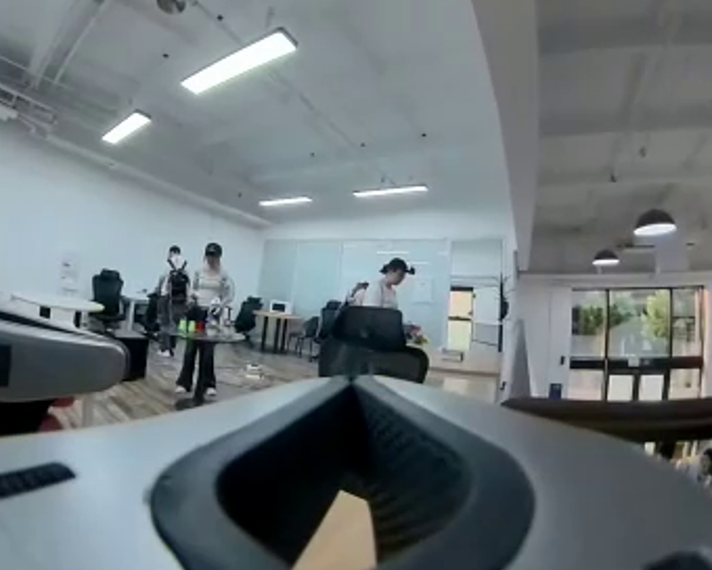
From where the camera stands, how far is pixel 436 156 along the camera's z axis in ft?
15.79

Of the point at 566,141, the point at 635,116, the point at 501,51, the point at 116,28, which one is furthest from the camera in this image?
the point at 566,141

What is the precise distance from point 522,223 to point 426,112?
74.38 inches

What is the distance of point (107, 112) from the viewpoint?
369.6 centimetres

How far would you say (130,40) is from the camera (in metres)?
2.36

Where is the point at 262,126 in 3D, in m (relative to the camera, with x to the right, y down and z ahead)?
(-1.451, -2.387, 4.305)

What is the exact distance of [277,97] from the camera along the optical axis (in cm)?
351.9

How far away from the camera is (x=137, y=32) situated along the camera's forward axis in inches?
88.61

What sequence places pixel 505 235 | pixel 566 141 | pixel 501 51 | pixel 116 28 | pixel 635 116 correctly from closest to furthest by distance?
pixel 501 51 → pixel 116 28 → pixel 635 116 → pixel 566 141 → pixel 505 235

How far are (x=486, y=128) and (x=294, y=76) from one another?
270.3 centimetres

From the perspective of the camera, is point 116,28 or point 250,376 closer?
point 116,28

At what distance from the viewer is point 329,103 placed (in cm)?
364.3

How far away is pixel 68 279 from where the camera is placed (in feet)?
12.74

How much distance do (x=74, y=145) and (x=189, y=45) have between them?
2610 millimetres

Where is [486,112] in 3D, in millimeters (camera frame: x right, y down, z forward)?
(1705, -2161, 3458)

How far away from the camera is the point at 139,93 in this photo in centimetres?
338.1

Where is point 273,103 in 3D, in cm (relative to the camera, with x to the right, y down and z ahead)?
(-112.2, -238.2, 366.2)

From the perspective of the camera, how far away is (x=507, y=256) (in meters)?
4.84

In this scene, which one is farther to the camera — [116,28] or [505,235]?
[505,235]

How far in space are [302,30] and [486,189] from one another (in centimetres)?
389.3

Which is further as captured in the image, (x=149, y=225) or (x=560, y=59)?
(x=149, y=225)

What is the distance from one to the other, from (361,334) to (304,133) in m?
4.01

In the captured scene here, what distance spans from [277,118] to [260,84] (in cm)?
81.2
